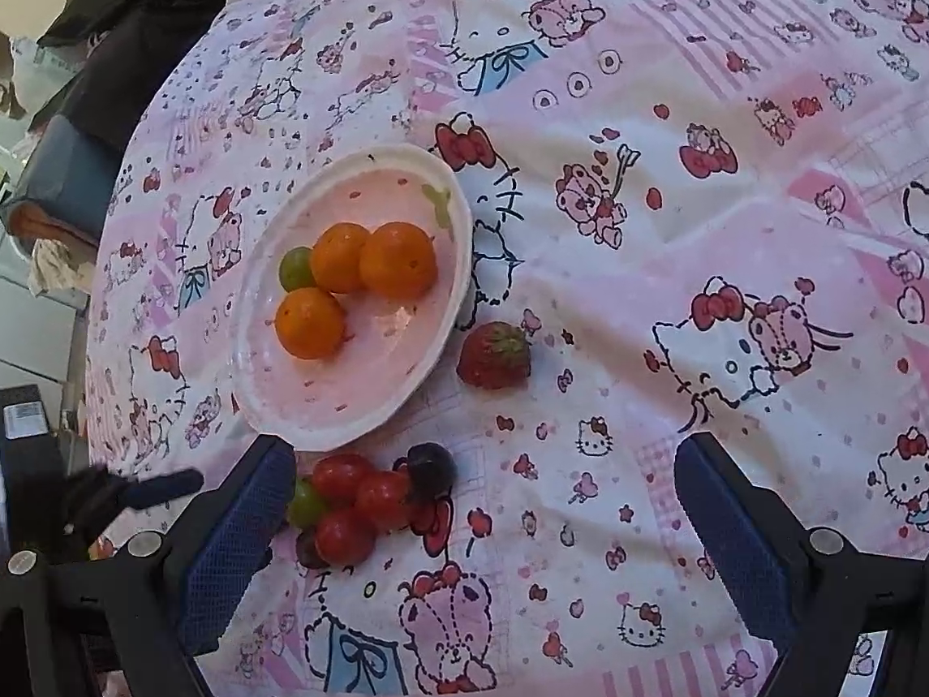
I want to know how far the pink cover @ [786, 104] is from the camera. [cm] Round it. Just the number.
Answer: 19
How wide does the hand have to open to take the strawberry @ [493, 356] in cm? Round it. Just the number.
Answer: 3
What's the z-distance of the green fruit @ [294, 268] from the camera in cm? Round it. Just the number.
Answer: 32
nearer the camera? the strawberry @ [493, 356] or the plate @ [326, 404]
Answer: strawberry
